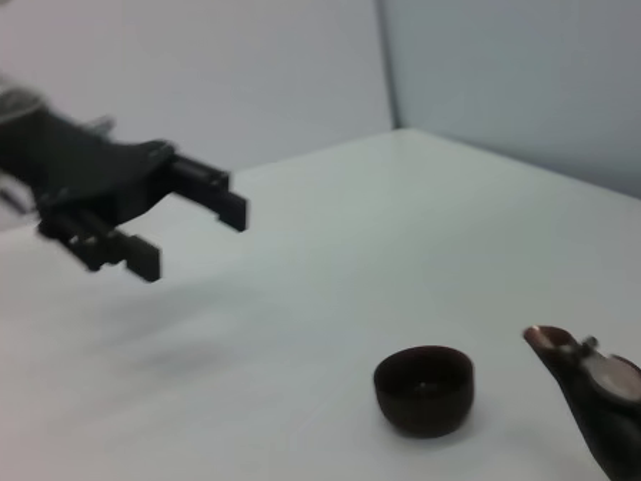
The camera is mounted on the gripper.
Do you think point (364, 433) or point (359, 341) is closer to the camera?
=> Point (364, 433).
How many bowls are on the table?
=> There is one bowl on the table.
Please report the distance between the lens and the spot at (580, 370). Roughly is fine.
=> 304 mm.
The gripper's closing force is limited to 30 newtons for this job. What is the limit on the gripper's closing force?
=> The gripper's closing force is limited to 30 newtons.
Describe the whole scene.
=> A small, dark, round container sits on a pale surface with plain, light walls behind it. A blurry black robot gripper reaches in from the left. Part of another dark device with a brownish tip shows at the lower right.
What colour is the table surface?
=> The table surface is white.
